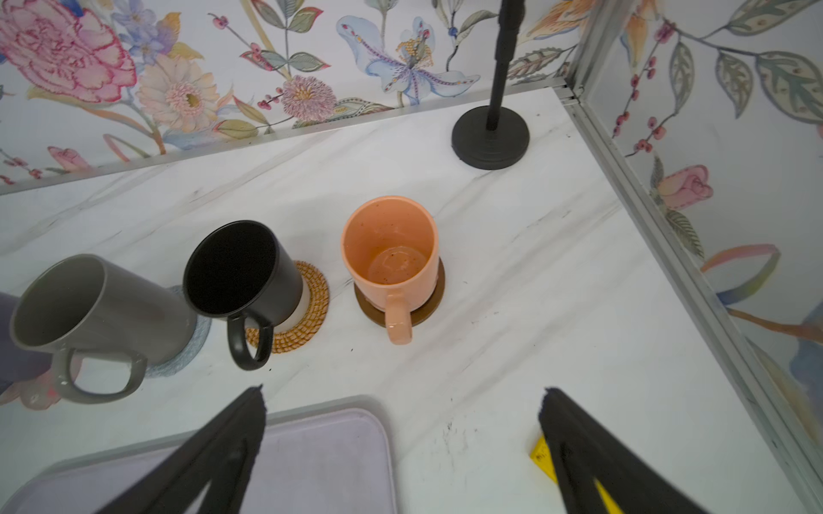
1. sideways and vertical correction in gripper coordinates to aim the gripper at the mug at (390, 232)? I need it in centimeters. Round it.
left: 2 centimeters / down: 4 centimeters
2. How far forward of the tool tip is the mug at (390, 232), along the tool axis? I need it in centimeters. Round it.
about 23 centimeters
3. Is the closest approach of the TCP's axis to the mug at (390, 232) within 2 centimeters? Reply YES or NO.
NO
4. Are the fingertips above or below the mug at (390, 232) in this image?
below
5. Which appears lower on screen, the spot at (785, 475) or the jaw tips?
the spot at (785, 475)
